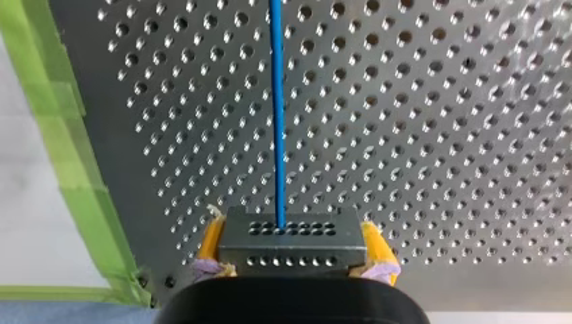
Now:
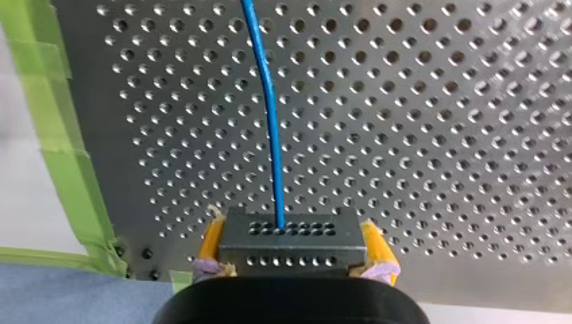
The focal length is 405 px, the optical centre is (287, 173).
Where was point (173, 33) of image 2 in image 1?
[183, 63]
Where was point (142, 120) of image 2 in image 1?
[159, 152]
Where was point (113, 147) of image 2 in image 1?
[132, 180]
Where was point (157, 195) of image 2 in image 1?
[177, 224]
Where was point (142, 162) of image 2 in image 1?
[160, 192]
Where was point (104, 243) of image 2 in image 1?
[127, 275]
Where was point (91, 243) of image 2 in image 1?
[113, 276]
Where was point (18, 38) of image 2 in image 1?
[31, 81]
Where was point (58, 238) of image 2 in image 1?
[81, 271]
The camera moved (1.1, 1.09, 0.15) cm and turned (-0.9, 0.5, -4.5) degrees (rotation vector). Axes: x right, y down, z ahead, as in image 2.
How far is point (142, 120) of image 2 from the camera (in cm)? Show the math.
Match in image 1: (159, 152)
Lens distortion: small
With the camera's turn undone = (159, 152) rotated by (0.9, -0.5, 4.5) degrees = (157, 135)
Shift in x = 157 - 142 = 15 px
Pixels from centre = 157 - 287 = -130 px
Depth = (focal length * move right - pixels from centre * move ahead) / shift = (405 * 1.1 - (-130) * 0.15) / 15 = (445.5 - (-19.5)) / 15 = 465 / 15 = 31.0 cm
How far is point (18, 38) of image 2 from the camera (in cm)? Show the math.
Match in image 1: (31, 81)
Lens distortion: small
With the camera's turn undone = (31, 81) rotated by (0.9, -0.5, 4.5) degrees = (33, 54)
Shift in y = 54 - 38 = 16 px
Pixels from centre = 54 - 173 = -119 px
Depth = (focal length * move down - pixels from centre * move ahead) / shift = (405 * 1.09 - (-119) * 0.15) / 16 = (441.45 - (-17.85)) / 16 = 459.3 / 16 = 28.7 cm
